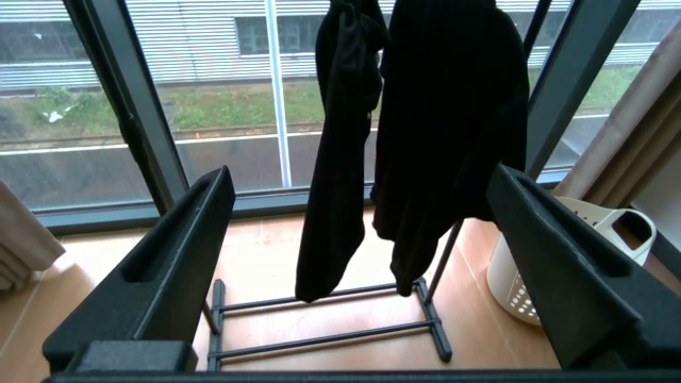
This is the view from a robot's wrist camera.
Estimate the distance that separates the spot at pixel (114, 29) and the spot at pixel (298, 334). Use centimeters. 109.5 centimeters
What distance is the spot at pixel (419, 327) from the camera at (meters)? 1.202 meters
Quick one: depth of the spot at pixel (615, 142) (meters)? 1.247 meters
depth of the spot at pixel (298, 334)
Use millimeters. 1178 millimeters
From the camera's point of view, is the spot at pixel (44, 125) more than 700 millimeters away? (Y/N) Y
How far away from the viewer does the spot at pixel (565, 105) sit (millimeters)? 1253 millimeters
